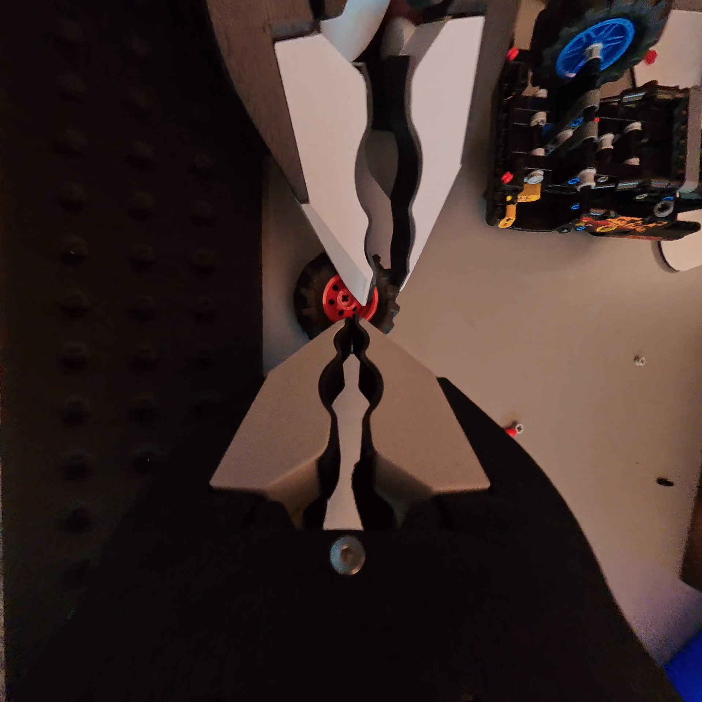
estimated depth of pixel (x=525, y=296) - 22.0 cm
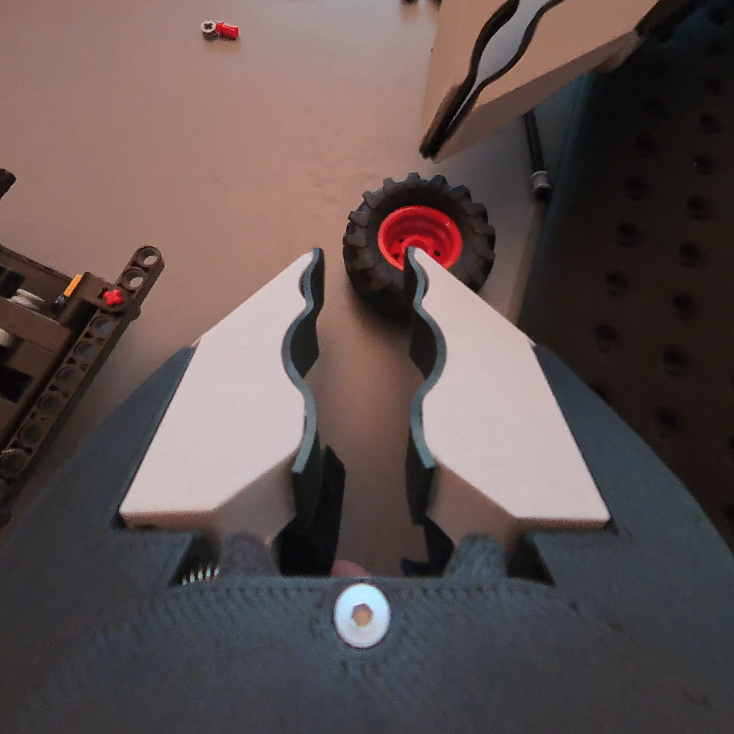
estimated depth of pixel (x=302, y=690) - 4.9 cm
